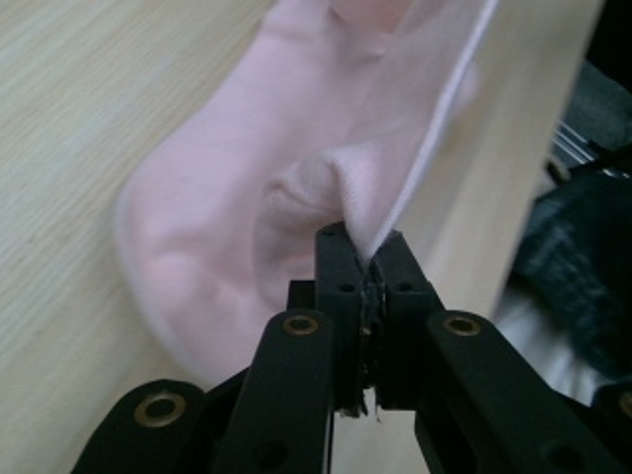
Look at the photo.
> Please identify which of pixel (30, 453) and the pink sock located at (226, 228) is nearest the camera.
Pixel (30, 453)
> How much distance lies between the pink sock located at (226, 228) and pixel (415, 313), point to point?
Roughly 0.091 m
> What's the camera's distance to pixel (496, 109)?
Roughly 0.213 m
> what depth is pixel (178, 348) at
Roughly 0.135 m
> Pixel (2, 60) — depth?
Roughly 0.146 m
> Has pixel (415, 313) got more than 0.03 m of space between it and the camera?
Yes
